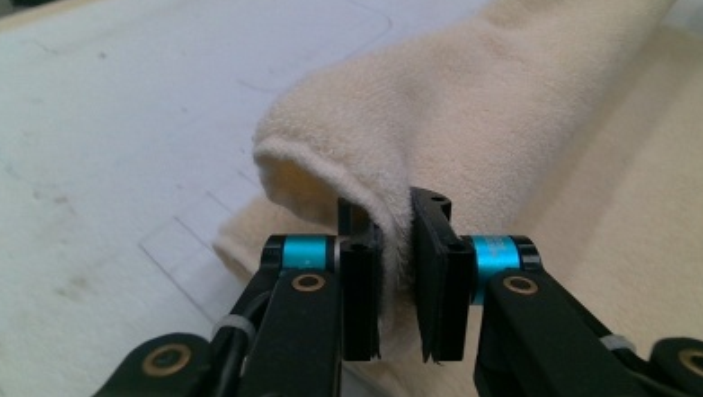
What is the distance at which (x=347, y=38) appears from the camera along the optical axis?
30.4cm

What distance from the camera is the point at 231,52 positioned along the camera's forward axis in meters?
0.29

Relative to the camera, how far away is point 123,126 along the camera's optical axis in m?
0.23

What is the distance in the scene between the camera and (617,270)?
0.558ft

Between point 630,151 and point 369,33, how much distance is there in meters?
0.20

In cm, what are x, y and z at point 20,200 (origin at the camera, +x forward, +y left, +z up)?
(19.3, 16.5, -0.1)

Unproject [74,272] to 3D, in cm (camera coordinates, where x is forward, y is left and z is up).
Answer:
(16.7, 11.9, -3.2)

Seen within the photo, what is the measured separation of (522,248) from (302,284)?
46 millimetres

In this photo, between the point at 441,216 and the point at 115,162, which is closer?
the point at 441,216

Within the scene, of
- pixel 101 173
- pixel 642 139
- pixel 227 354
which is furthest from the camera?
pixel 642 139

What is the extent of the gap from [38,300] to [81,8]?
0.965 feet

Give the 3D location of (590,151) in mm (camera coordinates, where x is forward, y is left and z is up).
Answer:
(221, -136, 27)

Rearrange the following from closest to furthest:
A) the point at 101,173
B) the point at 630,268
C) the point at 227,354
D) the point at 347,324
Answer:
the point at 227,354, the point at 347,324, the point at 630,268, the point at 101,173

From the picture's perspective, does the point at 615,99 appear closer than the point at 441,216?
No

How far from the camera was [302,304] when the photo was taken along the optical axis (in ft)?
0.21

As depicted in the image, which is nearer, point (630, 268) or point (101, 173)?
point (630, 268)

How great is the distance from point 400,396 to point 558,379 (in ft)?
0.32

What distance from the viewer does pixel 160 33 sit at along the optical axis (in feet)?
1.01

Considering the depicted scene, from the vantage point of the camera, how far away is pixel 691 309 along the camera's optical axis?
0.520 ft

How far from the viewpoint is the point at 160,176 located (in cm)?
20.4

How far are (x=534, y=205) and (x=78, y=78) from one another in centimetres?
29.9

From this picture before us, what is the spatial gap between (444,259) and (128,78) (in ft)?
0.89

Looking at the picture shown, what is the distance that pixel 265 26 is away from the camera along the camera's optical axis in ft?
1.04
